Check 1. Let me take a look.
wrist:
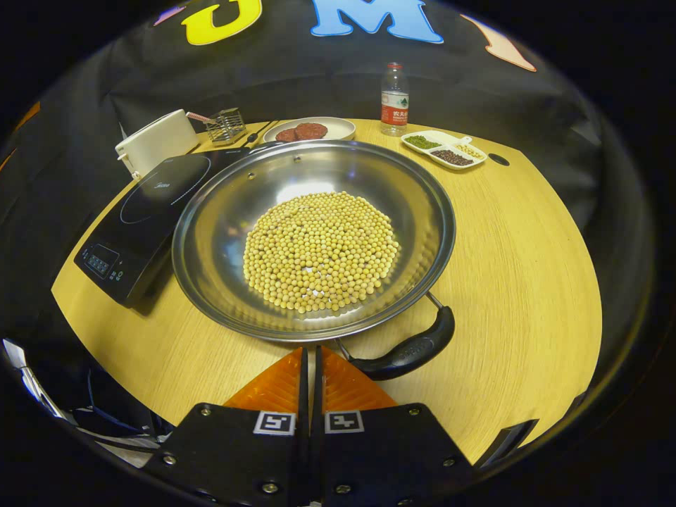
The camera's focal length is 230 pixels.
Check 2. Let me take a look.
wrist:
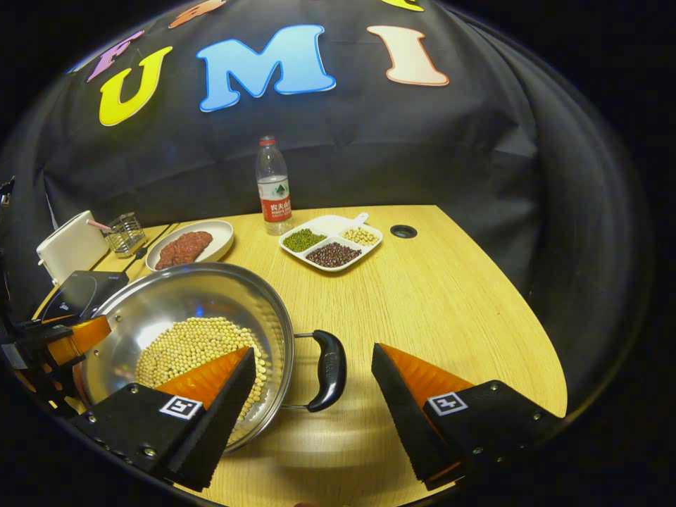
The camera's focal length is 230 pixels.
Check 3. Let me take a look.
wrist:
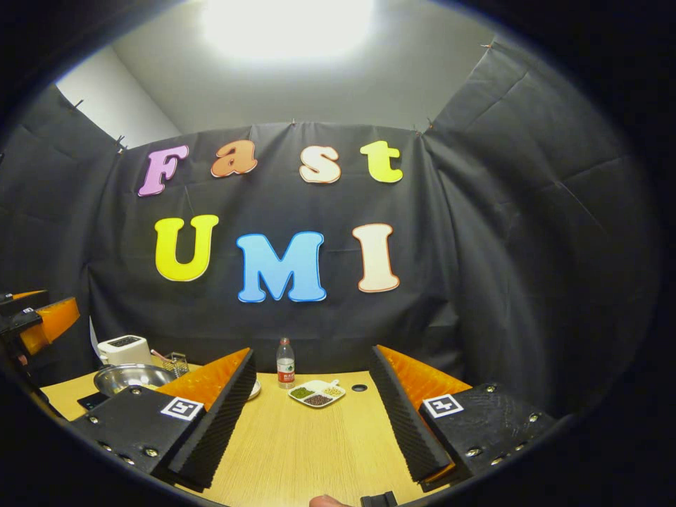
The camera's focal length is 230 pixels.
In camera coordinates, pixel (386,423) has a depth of 16.6 in.
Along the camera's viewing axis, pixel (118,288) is 25.7 in out.
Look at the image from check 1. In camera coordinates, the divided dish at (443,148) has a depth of 15.2 in.
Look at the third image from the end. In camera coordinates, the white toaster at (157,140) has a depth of 13.9 in.
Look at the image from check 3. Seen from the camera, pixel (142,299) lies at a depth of 28.2 in.
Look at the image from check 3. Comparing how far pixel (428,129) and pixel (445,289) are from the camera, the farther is pixel (428,129).
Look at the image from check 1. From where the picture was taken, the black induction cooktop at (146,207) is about 9.9 in away.
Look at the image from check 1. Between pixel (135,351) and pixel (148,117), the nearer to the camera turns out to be pixel (135,351).
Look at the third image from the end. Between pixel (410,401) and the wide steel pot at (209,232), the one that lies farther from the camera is the wide steel pot at (209,232).
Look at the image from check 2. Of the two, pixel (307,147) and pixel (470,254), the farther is pixel (307,147).
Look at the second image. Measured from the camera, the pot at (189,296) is 9.8 in away.
